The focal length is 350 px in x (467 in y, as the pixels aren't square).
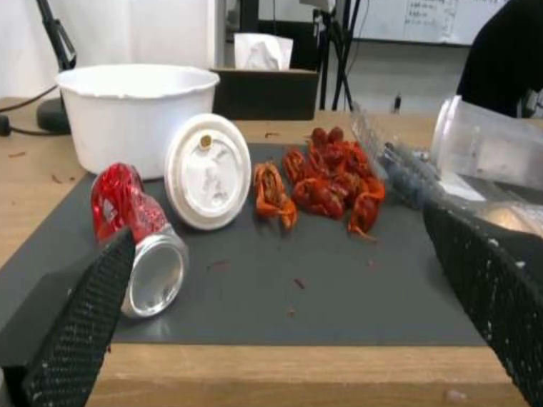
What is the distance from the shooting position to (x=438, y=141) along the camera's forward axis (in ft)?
1.686

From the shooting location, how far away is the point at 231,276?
0.310 m

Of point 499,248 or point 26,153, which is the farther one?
point 26,153

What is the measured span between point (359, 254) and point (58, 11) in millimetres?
764

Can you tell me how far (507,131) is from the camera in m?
0.490

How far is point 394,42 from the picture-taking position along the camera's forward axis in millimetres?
2583

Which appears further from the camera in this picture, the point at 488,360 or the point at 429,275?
the point at 429,275

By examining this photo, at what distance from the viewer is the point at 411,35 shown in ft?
8.465

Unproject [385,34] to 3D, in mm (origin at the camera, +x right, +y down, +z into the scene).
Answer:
(818, -916, 2555)

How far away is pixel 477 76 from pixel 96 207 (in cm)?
202.0

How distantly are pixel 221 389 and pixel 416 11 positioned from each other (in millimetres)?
2760

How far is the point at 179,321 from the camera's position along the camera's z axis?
0.854 ft

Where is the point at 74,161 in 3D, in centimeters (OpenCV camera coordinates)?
(-29.2, -4.6, 49.5)

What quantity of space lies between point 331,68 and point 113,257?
2.676 metres

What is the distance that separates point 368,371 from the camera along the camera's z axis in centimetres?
24.1

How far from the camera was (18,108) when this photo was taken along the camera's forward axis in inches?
26.35

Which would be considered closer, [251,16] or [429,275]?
[429,275]
